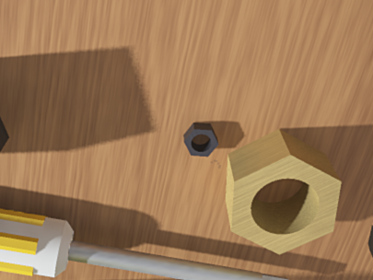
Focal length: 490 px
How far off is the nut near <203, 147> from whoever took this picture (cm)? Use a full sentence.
The z-distance from the camera to the nut near <203, 147> is 16.1 cm.
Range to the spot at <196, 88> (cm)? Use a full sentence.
The spot at <196, 88> has a depth from the camera of 15.4 cm.
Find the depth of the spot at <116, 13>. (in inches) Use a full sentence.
Relative to the camera, the spot at <116, 13> sits at a depth of 5.6 in.
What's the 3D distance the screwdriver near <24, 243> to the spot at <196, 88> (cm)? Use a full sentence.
The estimated distance from the spot at <196, 88> to the screwdriver near <24, 243> is 7.4 cm.
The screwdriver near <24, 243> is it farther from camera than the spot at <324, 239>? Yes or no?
No.
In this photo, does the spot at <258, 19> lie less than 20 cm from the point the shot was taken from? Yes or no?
Yes.
